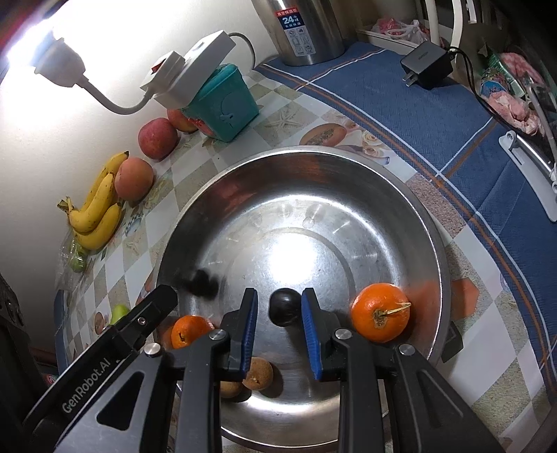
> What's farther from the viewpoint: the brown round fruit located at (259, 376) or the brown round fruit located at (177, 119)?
brown round fruit located at (177, 119)
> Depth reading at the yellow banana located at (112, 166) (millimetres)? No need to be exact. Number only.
282
